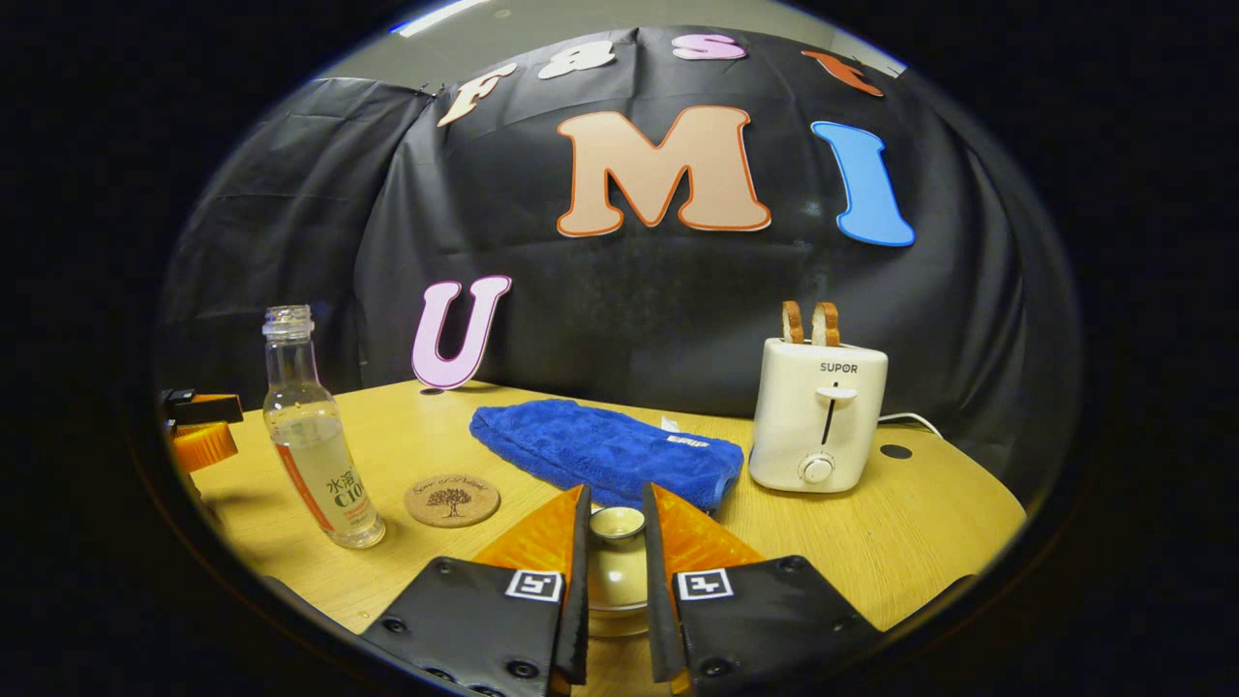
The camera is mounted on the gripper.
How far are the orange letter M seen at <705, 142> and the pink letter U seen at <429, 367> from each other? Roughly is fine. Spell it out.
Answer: Thirty-two inches.
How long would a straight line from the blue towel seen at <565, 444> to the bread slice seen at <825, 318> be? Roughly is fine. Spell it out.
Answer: Fourteen inches.
